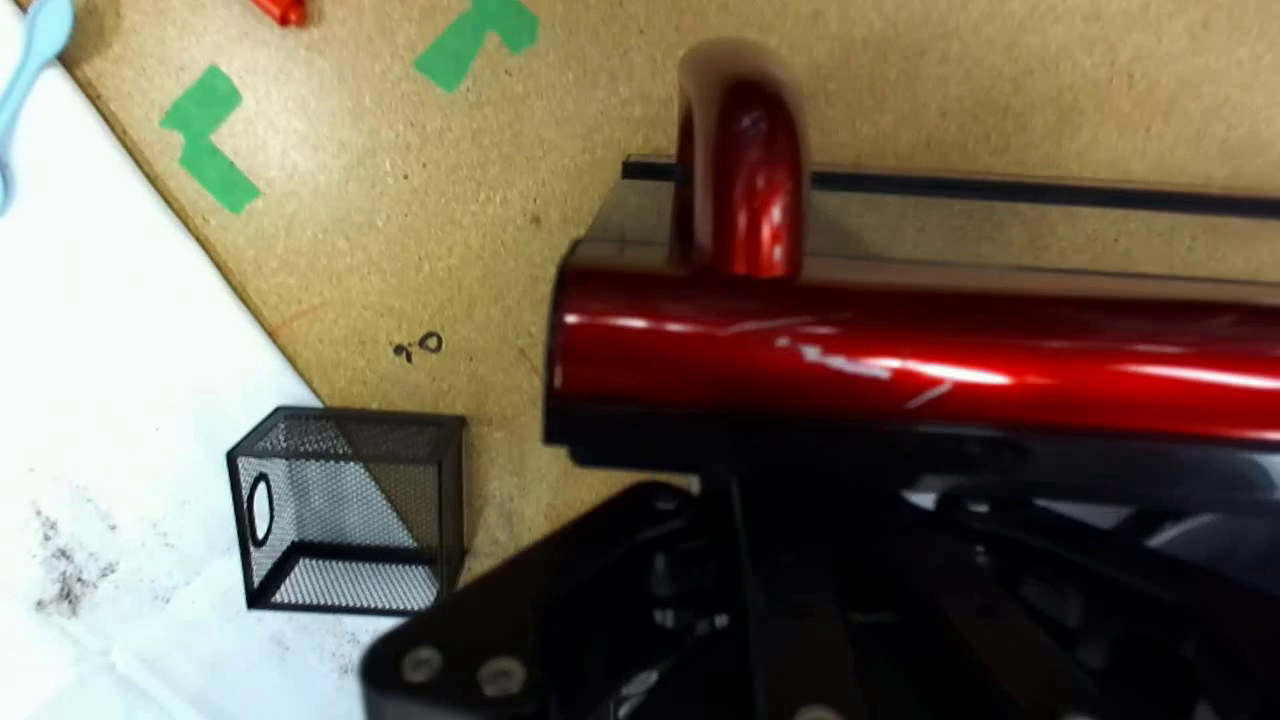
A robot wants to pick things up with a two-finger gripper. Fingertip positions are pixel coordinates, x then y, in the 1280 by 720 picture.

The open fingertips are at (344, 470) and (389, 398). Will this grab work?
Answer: Yes

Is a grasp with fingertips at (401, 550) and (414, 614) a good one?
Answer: Yes

